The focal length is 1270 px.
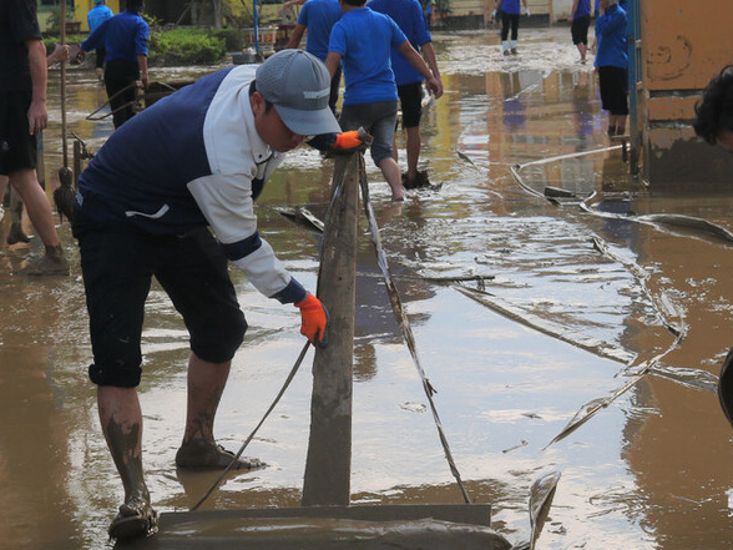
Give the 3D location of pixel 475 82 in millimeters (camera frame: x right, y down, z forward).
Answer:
(1902, -3349, 22279)

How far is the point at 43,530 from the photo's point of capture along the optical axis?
4.24 meters

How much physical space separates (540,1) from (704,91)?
44.3m

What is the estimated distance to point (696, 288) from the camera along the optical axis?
720 centimetres

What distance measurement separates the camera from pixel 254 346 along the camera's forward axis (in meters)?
6.39

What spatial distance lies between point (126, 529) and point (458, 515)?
3.48ft

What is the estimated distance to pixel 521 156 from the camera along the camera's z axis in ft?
42.6

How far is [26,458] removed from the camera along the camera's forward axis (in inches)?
194

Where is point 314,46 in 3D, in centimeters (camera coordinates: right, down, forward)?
(-46, -202, 1126)

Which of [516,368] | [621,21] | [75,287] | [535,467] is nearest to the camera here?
[535,467]

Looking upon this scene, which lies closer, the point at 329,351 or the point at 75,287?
the point at 329,351

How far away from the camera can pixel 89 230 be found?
14.1 feet

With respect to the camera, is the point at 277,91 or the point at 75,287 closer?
the point at 277,91

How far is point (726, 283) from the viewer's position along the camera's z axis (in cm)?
729

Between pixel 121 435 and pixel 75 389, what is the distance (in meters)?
1.57

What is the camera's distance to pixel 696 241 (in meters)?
8.50

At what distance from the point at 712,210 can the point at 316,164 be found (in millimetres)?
4697

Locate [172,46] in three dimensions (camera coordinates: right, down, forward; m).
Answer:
(-4.55, -5.35, 29.80)

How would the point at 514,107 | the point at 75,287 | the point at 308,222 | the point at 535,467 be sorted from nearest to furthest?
the point at 535,467 < the point at 75,287 < the point at 308,222 < the point at 514,107

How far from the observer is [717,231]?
8535mm

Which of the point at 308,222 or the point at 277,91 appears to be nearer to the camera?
the point at 277,91

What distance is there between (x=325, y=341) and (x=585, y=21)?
21.3m

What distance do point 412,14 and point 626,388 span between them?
5814mm
